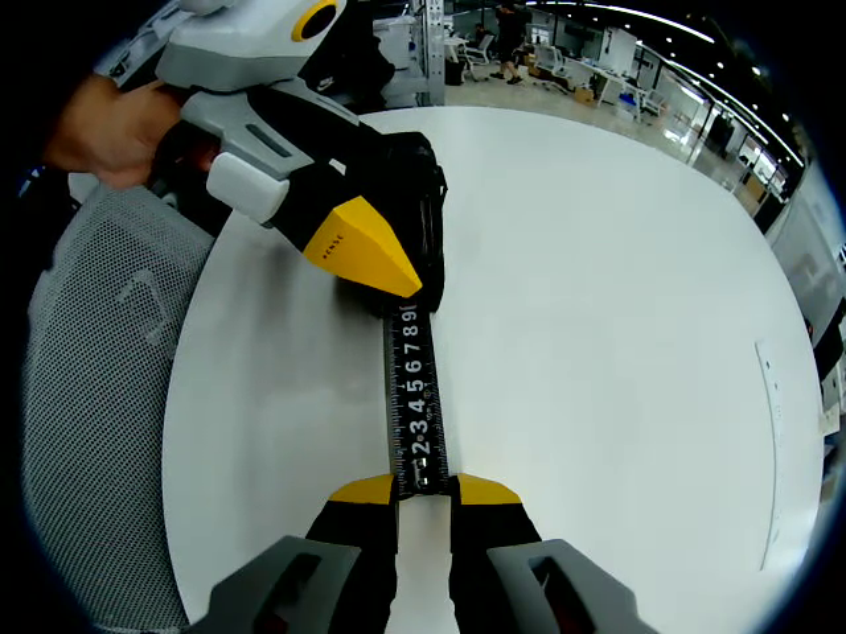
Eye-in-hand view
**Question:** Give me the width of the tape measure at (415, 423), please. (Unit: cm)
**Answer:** That'd be about 2.2 centimetres.

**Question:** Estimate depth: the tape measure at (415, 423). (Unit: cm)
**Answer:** About 11.5 centimetres.

